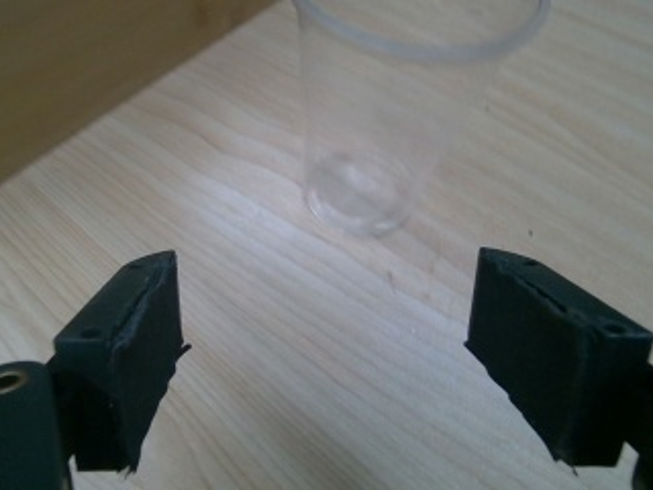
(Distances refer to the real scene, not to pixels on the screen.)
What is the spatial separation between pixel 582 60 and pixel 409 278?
7.41 inches

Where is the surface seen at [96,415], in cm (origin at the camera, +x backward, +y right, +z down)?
(-6.2, -3.4, 2.5)

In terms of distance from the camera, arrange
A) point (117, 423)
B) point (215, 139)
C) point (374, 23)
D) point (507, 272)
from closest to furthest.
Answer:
point (117, 423) → point (507, 272) → point (215, 139) → point (374, 23)

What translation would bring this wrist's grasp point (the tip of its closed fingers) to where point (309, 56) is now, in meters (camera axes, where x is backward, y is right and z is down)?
(-0.011, -0.004, -0.059)

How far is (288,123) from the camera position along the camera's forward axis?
218 mm

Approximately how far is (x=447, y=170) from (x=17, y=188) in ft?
0.635

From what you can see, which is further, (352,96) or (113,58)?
(113,58)

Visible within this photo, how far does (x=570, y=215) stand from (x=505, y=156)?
40mm

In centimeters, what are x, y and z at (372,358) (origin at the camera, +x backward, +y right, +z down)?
(-16.2, 1.6, 4.1)

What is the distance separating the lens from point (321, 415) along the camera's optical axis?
15.0cm

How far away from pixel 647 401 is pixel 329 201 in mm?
124

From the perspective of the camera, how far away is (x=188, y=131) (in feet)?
0.683

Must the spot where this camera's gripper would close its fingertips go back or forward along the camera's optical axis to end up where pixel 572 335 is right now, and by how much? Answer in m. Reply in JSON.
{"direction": "back", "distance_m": 0.041}

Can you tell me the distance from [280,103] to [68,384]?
0.189m

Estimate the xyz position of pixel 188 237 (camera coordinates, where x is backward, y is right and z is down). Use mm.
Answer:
(-178, -57, -3)

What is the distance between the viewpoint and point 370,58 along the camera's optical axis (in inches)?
4.32

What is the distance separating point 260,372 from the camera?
15.4 centimetres

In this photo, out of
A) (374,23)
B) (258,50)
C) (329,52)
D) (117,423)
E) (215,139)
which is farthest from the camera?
(374,23)

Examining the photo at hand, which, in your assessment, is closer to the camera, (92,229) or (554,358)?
(554,358)

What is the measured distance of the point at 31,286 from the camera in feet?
0.522

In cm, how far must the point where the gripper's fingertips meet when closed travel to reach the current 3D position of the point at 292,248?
7.0

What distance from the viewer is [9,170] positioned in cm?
17.9

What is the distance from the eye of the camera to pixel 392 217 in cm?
18.4

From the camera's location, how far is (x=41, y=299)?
0.516 ft

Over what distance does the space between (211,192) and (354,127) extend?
83mm

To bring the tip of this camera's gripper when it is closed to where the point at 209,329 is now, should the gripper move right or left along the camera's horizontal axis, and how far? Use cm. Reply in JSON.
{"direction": "left", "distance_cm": 4.2}
